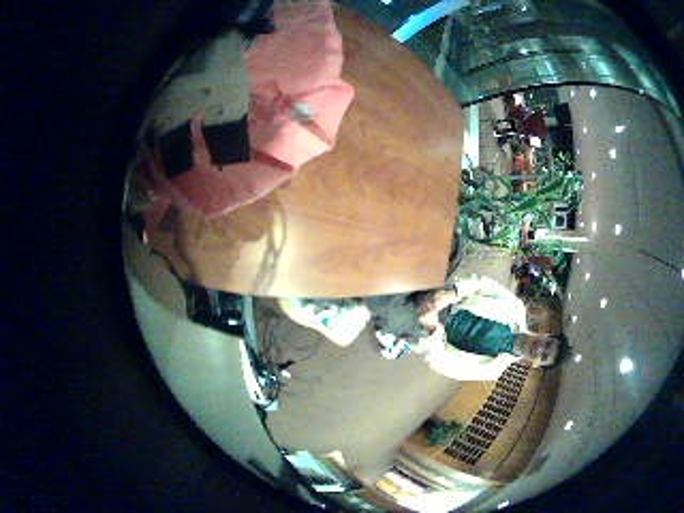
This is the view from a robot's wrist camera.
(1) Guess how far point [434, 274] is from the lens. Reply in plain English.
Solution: Roughly 16.1 inches from the viewpoint.
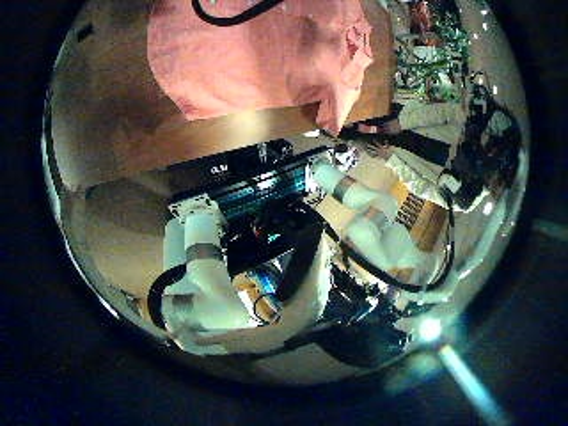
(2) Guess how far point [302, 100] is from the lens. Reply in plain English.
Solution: Roughly 12.8 inches from the viewpoint.
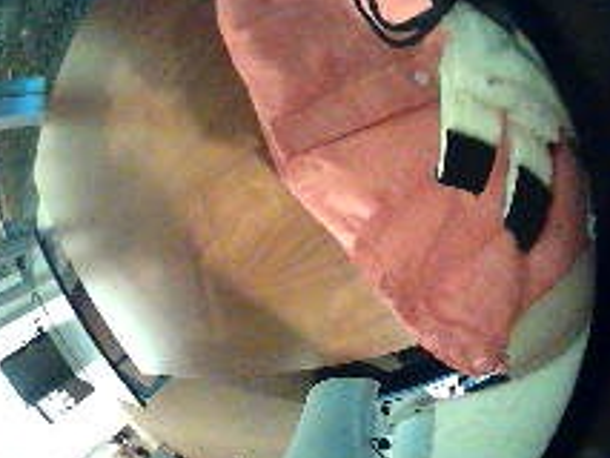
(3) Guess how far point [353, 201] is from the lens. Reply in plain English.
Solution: Roughly 5.7 inches from the viewpoint.
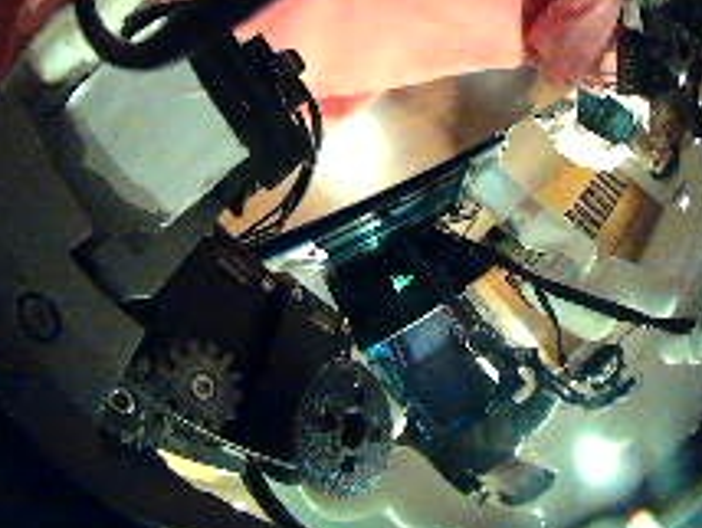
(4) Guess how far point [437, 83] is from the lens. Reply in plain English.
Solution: Roughly 7.0 inches from the viewpoint.
